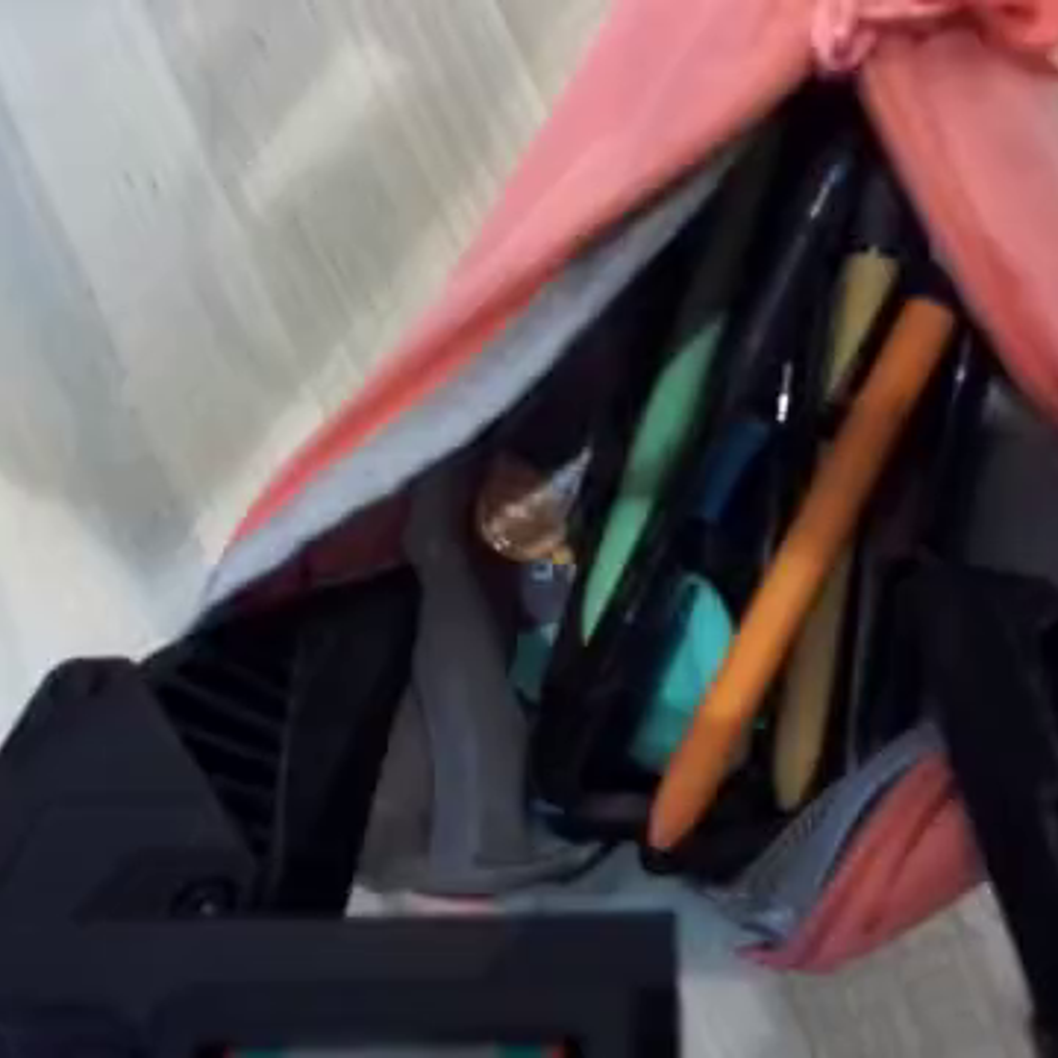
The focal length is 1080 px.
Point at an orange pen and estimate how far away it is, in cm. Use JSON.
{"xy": [924, 327], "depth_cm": 19.9}
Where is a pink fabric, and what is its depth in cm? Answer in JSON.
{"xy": [695, 63], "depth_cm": 16.0}
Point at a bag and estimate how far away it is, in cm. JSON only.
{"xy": [871, 841], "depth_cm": 16.7}
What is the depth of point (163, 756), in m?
0.13
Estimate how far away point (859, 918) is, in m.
0.17
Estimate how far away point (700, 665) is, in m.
0.21
